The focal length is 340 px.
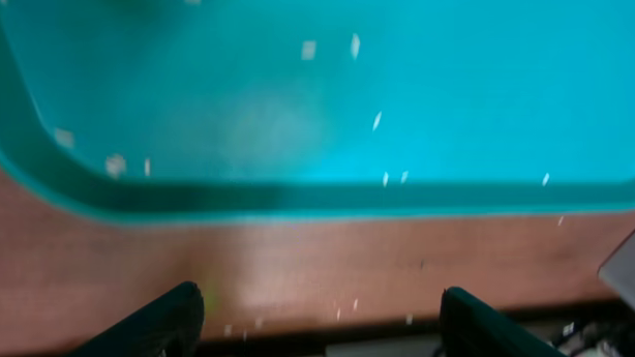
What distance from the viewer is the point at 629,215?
28.5 cm

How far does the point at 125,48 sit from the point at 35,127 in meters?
0.05

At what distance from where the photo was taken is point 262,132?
162 millimetres

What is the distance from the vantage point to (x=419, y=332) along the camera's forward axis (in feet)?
1.12

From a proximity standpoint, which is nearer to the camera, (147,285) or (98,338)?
(98,338)

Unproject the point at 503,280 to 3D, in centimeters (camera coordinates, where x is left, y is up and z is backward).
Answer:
(-17.7, -9.8, -31.4)

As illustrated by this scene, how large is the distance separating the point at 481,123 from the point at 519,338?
0.14 metres

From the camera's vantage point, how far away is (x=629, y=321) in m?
0.37

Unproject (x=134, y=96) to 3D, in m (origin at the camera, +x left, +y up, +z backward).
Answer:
(0.076, 0.034, -0.141)

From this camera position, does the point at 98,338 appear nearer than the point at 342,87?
Yes

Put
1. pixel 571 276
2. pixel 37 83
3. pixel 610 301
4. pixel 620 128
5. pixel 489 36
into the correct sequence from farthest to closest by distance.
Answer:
1. pixel 610 301
2. pixel 571 276
3. pixel 620 128
4. pixel 489 36
5. pixel 37 83

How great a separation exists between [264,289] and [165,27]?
0.19 metres

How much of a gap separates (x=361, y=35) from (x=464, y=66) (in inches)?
2.20

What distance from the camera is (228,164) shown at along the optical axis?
171 mm

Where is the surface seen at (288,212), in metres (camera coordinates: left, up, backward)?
(0.016, -0.019, -0.183)

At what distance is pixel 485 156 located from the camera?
0.20m

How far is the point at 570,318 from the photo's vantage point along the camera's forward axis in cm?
38.8

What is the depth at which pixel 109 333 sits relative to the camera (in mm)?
64

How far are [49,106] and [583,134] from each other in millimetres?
284

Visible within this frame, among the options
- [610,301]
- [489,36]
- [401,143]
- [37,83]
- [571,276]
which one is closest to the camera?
[37,83]

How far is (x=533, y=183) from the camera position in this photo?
22.7 cm

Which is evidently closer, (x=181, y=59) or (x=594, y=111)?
(x=181, y=59)

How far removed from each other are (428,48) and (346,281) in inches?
7.24
